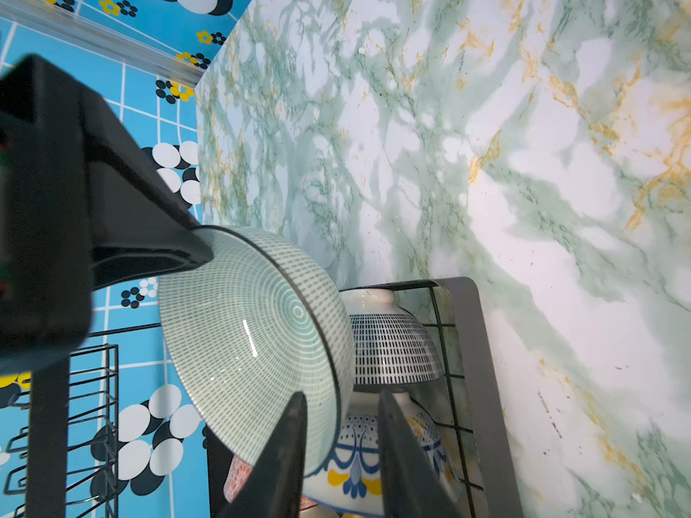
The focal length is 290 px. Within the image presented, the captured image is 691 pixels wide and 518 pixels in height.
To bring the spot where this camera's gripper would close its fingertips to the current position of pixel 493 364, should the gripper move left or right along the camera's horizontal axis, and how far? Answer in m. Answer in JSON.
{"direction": "right", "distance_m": 0.105}

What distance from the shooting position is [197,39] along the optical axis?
608mm

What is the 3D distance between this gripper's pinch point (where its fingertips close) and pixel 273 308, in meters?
0.081

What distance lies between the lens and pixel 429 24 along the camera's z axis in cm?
25.8

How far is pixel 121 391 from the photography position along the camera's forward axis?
53.1cm

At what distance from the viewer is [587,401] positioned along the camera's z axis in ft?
0.642

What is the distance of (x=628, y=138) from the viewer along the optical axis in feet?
0.582

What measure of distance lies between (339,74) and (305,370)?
314 millimetres

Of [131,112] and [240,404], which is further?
[131,112]

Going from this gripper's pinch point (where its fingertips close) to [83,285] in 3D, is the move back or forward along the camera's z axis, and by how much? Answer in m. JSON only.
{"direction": "back", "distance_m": 0.042}

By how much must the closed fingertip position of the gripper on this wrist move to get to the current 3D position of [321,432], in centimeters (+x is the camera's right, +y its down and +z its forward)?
(-0.7, 2.5, 3.4)

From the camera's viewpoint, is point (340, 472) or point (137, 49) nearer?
point (340, 472)

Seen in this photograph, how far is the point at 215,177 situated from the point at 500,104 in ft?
1.674

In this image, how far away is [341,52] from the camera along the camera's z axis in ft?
1.085

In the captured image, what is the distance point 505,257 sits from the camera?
0.735ft

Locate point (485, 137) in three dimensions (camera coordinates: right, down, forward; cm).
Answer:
(11.1, -9.1, 23.1)

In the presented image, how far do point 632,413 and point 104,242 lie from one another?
0.273 m

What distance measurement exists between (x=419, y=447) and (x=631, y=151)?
214 millimetres

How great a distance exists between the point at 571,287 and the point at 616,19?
0.159 meters

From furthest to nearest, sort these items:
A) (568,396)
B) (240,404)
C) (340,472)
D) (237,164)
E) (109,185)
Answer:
(237,164)
(568,396)
(340,472)
(240,404)
(109,185)

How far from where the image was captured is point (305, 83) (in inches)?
14.73

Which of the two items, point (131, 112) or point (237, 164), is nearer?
point (237, 164)

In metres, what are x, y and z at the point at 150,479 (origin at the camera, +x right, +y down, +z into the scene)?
(-0.361, 0.380, 0.542)

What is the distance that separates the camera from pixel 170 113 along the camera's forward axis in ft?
2.113

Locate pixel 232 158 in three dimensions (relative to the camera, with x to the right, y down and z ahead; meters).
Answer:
(-0.206, -0.173, 0.514)

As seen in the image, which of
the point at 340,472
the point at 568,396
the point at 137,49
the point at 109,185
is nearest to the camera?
the point at 109,185

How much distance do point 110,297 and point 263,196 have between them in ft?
1.198
